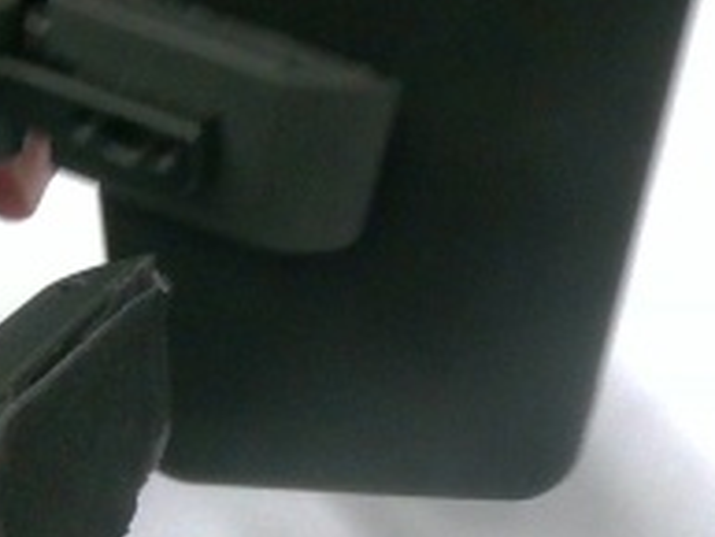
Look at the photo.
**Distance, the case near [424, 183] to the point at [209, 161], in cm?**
2.4

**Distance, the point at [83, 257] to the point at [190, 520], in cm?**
13.6

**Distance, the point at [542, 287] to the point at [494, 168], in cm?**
1.7

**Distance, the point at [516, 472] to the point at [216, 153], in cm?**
7.3

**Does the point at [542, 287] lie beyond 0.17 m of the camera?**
no

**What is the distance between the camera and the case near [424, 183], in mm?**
92

